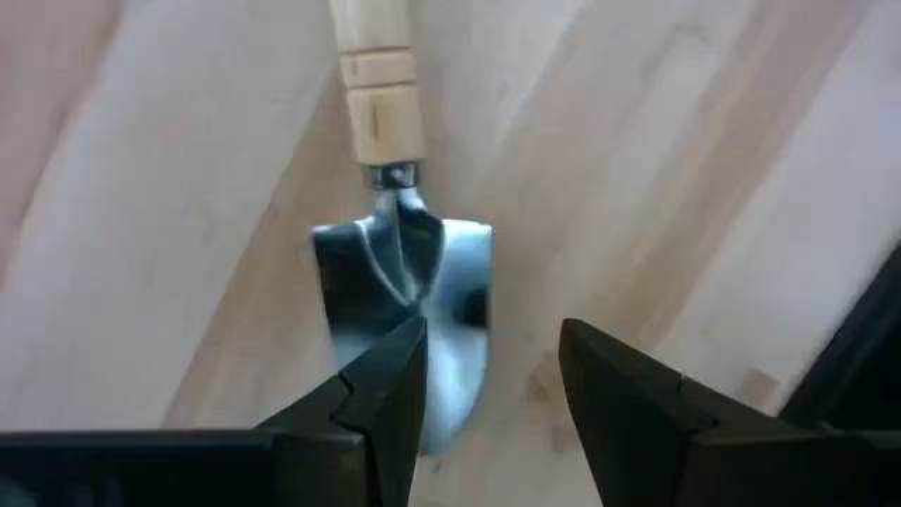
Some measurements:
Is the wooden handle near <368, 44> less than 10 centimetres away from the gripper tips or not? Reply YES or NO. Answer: YES
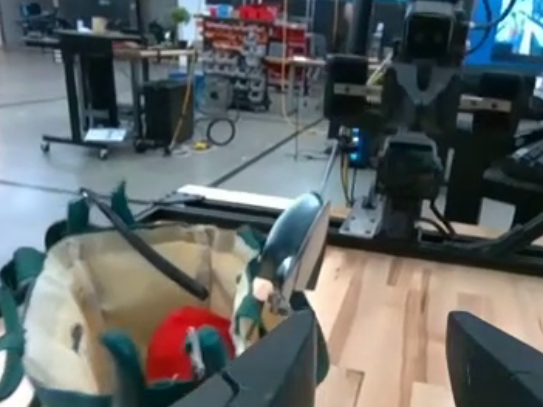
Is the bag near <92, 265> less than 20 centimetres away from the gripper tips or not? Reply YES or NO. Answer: NO
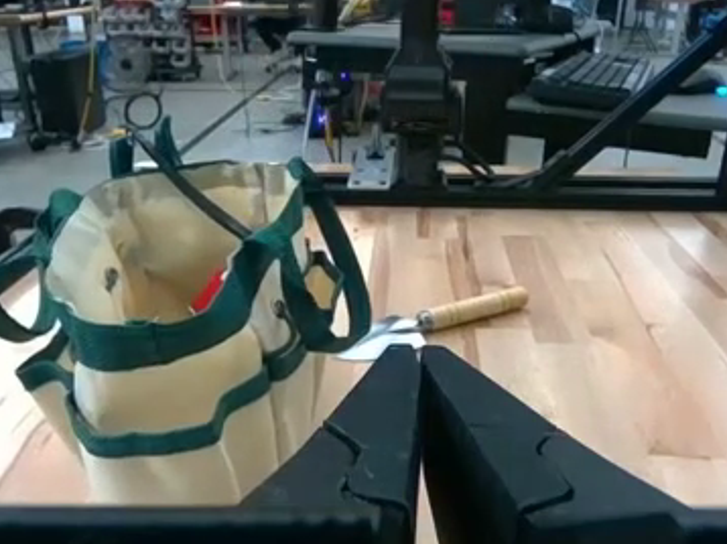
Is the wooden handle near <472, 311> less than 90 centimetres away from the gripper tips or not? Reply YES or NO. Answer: YES
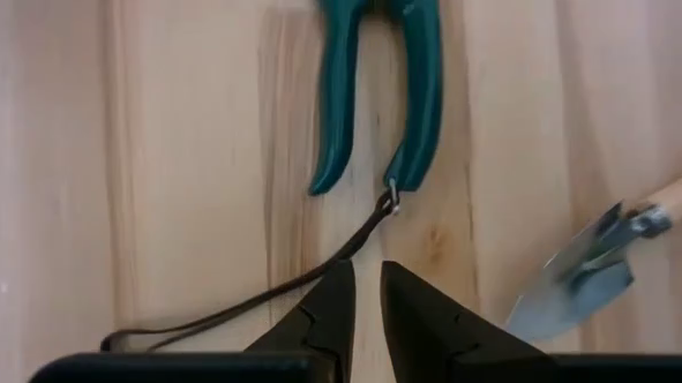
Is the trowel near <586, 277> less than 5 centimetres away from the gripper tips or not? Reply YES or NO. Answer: NO
